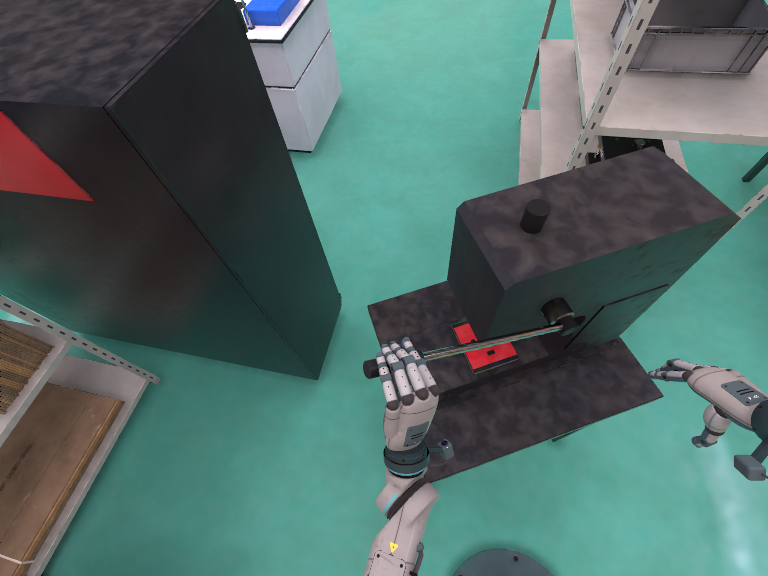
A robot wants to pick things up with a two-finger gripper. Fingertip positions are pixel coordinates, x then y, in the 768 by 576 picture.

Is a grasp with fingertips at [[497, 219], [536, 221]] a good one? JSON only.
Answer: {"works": false, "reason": "finger_hits_object"}

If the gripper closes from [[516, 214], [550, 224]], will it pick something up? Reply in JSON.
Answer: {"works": true}

